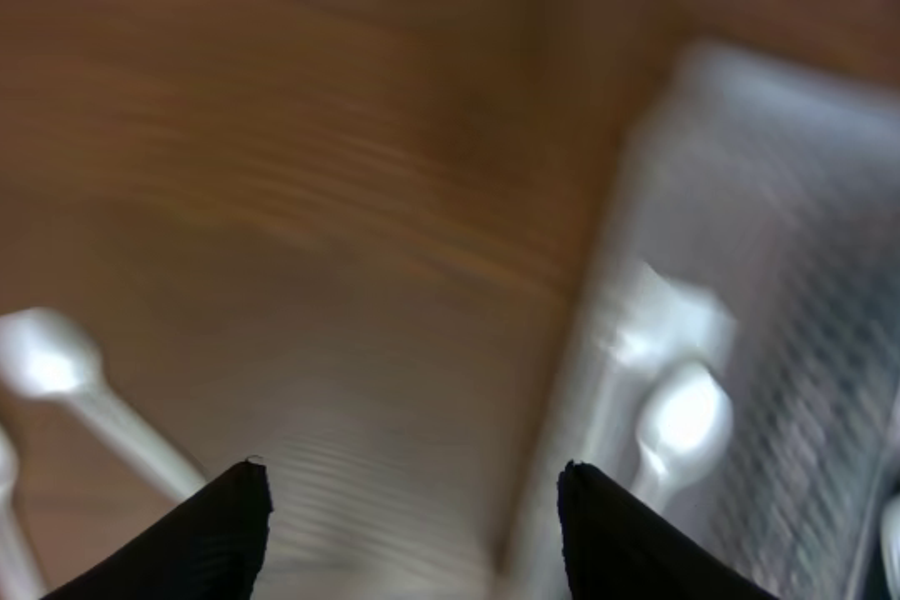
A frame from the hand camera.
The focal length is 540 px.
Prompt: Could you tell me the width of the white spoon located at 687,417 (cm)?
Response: approximately 7.4 centimetres

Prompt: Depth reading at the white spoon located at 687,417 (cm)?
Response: approximately 32.9 centimetres

